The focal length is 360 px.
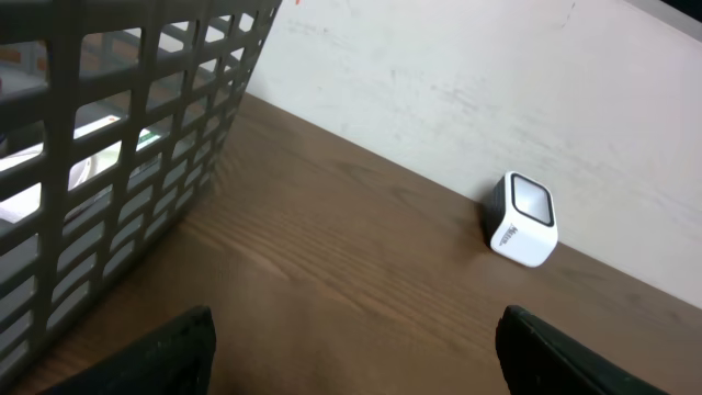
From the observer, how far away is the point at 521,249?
49.8cm

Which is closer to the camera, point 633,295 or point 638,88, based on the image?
point 638,88

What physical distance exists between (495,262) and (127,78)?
466 millimetres

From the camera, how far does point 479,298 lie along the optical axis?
407mm

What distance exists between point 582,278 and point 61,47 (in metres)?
0.661

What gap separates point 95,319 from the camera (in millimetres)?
225

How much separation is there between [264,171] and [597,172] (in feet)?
1.707

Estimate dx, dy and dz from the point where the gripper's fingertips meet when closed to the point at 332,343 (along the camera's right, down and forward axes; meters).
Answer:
(-0.015, 0.082, 0.186)

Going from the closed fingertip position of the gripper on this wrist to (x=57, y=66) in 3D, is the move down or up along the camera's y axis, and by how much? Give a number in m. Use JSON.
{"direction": "up", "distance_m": 0.073}

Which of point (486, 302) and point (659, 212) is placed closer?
point (486, 302)

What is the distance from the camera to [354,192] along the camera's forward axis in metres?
0.482

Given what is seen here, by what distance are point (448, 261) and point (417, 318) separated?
119mm

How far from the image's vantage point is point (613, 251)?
63.3 centimetres

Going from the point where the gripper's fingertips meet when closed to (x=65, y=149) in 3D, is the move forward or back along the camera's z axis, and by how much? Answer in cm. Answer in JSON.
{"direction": "forward", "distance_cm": 2.8}

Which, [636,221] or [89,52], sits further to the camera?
[636,221]

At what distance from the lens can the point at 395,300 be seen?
0.349 meters

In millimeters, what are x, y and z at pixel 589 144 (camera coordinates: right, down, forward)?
(368, -84, 551)

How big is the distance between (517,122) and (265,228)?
0.423 metres

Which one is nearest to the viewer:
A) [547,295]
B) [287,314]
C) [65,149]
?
[65,149]

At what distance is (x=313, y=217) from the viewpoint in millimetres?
401

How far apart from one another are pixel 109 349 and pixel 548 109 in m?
0.594

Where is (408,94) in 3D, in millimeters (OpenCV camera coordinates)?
(86, -162, 561)

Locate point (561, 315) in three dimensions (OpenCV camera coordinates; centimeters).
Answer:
(26.3, 14.9, 44.8)

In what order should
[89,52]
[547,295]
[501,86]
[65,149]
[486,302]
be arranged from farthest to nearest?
[501,86]
[547,295]
[486,302]
[89,52]
[65,149]

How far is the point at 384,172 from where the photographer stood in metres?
0.567

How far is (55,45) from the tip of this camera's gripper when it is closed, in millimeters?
114

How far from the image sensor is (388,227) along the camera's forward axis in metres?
0.447
